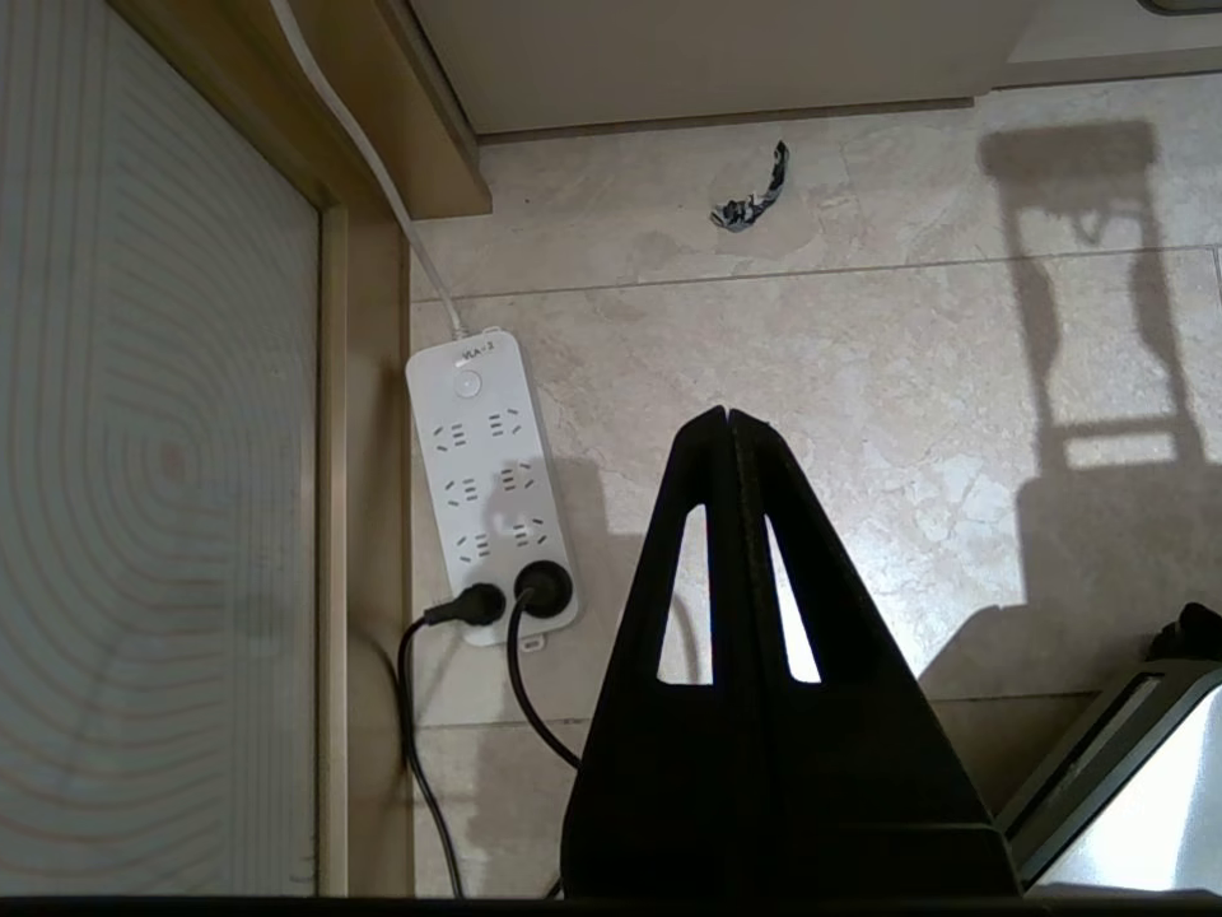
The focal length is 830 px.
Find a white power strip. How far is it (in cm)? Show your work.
Pixel: (483, 443)
Opposite edges: (459, 341), (513, 583)
Apparent size = sqrt((513 - 459)^2 + (583 - 341)^2) = 248 px
True size: about 18.0 cm
Depth = focal length * true size / apparent size = 830 * 18.0 / 248 = 60.2 cm
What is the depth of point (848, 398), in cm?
61.6
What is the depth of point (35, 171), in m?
0.305
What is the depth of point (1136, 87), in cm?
63.4
